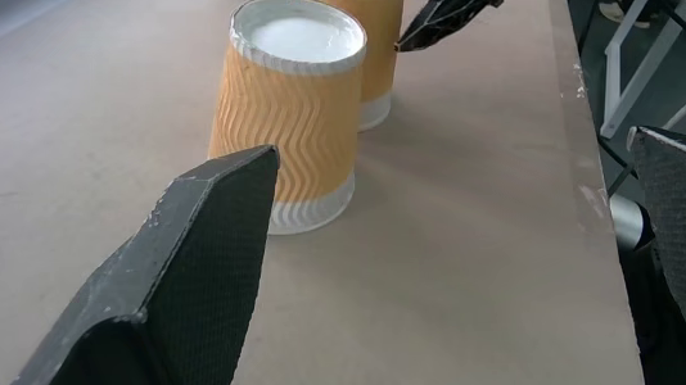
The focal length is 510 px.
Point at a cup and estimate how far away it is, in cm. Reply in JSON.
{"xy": [293, 71], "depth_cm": 19.2}
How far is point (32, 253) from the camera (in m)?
0.187
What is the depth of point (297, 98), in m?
0.198
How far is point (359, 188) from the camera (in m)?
0.260
